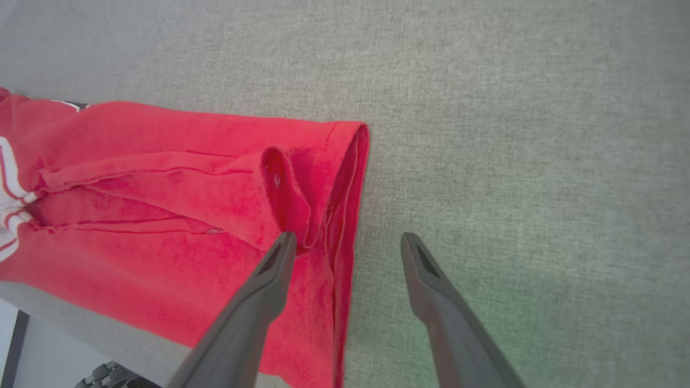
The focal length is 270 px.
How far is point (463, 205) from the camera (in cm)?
12.1
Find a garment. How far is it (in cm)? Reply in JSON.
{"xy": [161, 178], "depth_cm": 15.0}
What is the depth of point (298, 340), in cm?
12.6
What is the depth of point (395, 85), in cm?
14.0
